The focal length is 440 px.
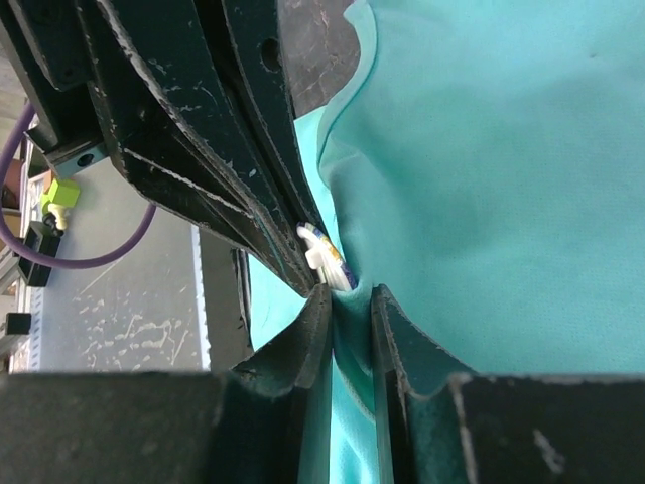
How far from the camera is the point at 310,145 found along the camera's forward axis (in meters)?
0.278

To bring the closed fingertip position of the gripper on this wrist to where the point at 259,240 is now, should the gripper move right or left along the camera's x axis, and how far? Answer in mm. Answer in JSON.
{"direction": "left", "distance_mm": 33}

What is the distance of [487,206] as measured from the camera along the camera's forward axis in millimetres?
188

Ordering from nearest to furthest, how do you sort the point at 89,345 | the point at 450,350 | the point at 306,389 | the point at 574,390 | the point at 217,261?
the point at 574,390 → the point at 306,389 → the point at 450,350 → the point at 217,261 → the point at 89,345

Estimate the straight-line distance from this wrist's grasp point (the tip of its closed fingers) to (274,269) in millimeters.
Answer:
32

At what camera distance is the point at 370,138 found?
229 mm

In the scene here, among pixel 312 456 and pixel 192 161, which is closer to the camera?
pixel 312 456

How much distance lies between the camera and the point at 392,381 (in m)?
0.070

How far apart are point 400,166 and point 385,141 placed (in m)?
0.018

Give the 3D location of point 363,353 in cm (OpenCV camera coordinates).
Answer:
(1.3, 3.4, 13.1)

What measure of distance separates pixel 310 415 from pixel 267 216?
0.275ft

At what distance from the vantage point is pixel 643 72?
161 mm

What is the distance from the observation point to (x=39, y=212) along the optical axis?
0.659m

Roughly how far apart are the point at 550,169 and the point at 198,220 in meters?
0.144

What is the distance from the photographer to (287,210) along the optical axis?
0.479 feet

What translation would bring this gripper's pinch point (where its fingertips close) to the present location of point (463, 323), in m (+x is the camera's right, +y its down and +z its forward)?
(0.050, 0.018, 0.034)

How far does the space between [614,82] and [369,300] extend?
13.7 centimetres

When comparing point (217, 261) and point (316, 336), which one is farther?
point (217, 261)

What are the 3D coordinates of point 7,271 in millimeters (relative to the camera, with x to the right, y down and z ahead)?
(-445, 42, 654)

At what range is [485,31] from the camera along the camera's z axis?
0.683ft

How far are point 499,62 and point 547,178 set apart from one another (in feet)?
0.211

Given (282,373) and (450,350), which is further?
(450,350)

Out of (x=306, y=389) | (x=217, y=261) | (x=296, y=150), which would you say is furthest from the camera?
(x=217, y=261)

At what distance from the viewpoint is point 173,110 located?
11.7cm

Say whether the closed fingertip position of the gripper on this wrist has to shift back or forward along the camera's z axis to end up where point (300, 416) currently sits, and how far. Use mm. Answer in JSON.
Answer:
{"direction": "back", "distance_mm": 94}

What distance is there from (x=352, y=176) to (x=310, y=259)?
0.254 ft

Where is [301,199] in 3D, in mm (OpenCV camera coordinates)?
(-7, -14, 147)
